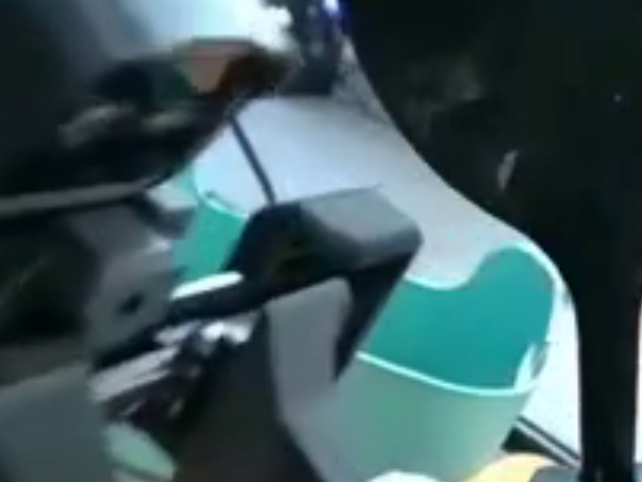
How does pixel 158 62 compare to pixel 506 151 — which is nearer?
pixel 506 151

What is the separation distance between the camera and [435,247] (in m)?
3.04

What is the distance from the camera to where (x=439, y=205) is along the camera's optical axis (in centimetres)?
328.9

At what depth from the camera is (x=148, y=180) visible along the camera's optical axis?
0.20 meters

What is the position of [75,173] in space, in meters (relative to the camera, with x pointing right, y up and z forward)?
(-0.039, 0.011, 0.186)

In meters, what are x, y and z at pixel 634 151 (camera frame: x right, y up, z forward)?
(0.029, 0.008, 0.095)

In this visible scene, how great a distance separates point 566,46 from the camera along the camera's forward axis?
0.309ft

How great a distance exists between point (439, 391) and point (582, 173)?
35.9 centimetres

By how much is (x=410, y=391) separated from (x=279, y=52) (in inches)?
10.86

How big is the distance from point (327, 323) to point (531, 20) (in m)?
0.13

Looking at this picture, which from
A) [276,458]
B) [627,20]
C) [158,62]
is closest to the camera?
[627,20]

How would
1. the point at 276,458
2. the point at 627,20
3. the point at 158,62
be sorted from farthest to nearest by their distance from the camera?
the point at 276,458
the point at 158,62
the point at 627,20

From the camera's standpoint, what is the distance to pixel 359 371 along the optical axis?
1.474 feet

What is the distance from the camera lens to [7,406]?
15.9 cm

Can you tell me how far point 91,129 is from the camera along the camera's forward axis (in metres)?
0.18

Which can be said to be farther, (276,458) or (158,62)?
(276,458)

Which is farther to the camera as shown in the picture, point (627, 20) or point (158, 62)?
point (158, 62)

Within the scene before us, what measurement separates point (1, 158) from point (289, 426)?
6.8 centimetres

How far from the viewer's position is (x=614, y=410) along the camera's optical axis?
9.5 cm

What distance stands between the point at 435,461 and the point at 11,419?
319mm

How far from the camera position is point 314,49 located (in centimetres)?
370.2

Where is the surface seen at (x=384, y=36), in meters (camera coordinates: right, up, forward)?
(0.006, 0.018, 0.098)

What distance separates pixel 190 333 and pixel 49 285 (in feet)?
0.11
